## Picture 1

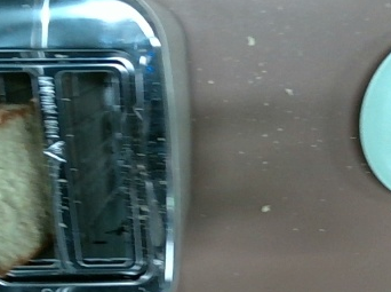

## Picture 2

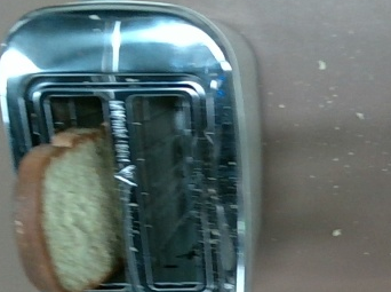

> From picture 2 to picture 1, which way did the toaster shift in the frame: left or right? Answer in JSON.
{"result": "left"}
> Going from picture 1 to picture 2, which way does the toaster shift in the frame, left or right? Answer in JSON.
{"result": "right"}
